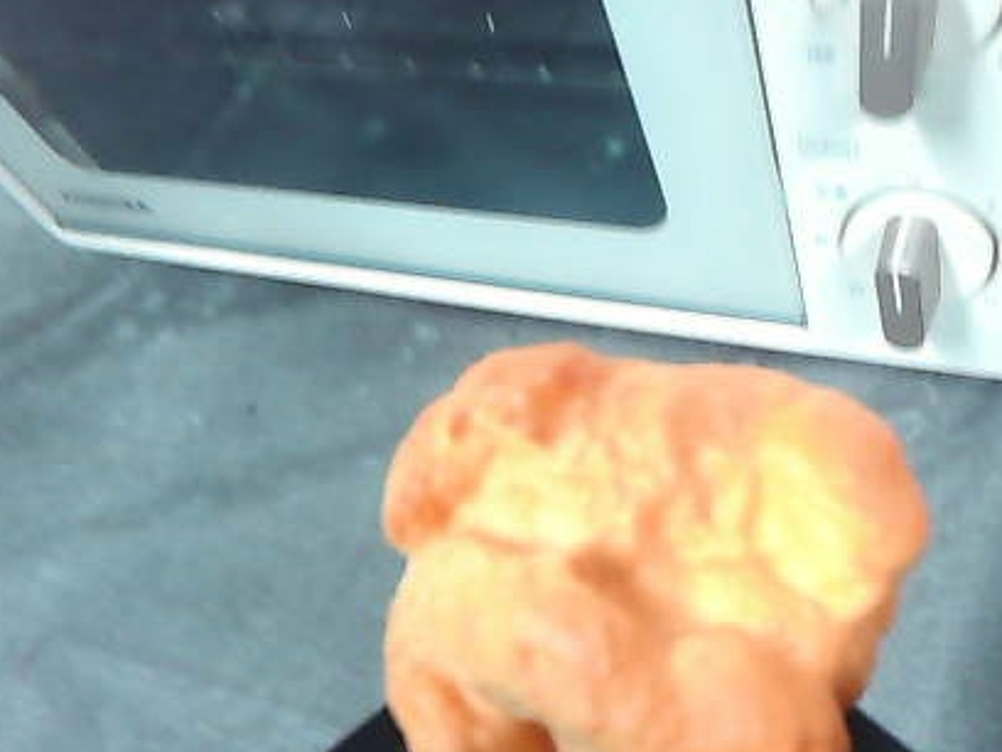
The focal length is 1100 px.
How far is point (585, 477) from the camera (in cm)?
9.3
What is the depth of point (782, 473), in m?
0.093
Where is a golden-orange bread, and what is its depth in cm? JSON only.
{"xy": [642, 595], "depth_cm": 9.0}
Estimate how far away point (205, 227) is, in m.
0.396
